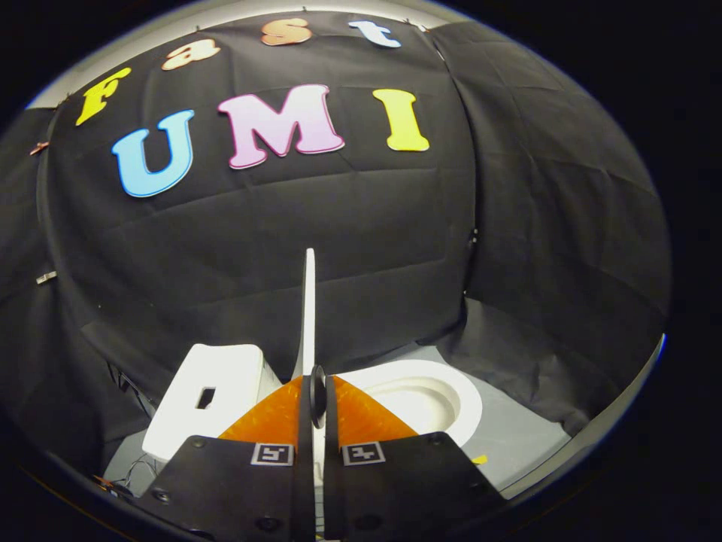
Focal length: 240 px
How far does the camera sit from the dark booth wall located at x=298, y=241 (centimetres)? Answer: 78.9 cm
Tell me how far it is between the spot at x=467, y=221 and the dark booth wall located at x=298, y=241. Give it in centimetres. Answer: 72.8 cm
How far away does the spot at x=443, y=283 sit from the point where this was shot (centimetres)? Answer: 109.7 cm
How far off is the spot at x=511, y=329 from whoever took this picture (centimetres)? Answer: 98.1 cm
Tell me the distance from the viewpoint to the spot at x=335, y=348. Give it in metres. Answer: 1.069 m
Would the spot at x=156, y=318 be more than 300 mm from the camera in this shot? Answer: yes
